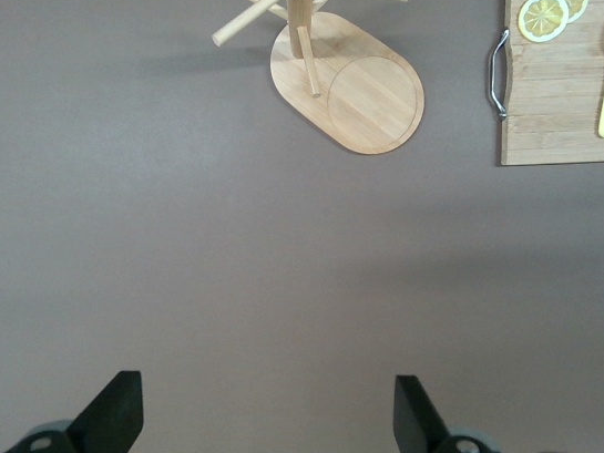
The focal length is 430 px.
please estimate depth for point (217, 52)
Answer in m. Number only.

0.576

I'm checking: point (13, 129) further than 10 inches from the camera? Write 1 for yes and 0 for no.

1

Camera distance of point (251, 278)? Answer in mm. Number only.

617

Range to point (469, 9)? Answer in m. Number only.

0.571

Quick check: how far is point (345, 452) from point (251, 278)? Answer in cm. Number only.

31.1

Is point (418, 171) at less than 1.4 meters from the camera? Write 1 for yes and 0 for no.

1

